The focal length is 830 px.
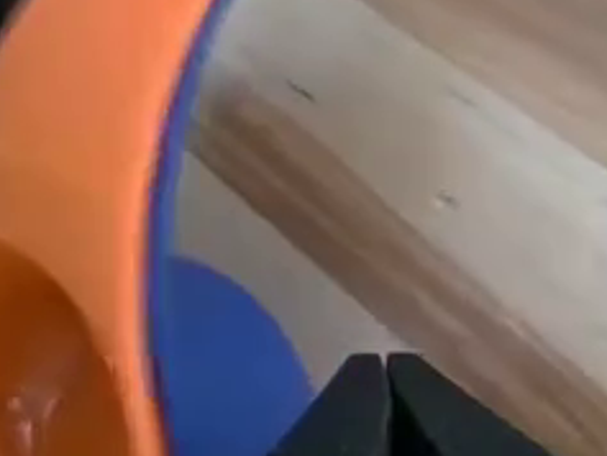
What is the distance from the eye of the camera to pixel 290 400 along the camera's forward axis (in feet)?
0.48

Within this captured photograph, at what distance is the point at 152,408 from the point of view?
0.10 metres

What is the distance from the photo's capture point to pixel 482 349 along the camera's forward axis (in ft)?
0.46

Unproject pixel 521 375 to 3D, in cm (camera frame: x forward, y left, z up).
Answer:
(13.5, -3.6, -2.4)

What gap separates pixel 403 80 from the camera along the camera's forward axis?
15.2cm

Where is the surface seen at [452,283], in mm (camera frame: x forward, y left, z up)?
(143, -26, -10)

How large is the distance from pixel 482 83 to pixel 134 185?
0.07m

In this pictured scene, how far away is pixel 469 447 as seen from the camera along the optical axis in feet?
0.25

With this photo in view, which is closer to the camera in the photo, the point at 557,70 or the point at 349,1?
the point at 557,70

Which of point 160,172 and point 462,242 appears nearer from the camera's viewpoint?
point 160,172

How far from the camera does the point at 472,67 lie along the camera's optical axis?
0.480 feet

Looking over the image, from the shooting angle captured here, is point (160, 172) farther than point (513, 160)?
No

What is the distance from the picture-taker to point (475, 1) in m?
0.15

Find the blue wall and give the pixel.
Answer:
(221, 359)

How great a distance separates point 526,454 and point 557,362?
0.203 feet

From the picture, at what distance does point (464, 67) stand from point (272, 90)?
39 millimetres

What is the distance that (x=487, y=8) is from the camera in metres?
0.15
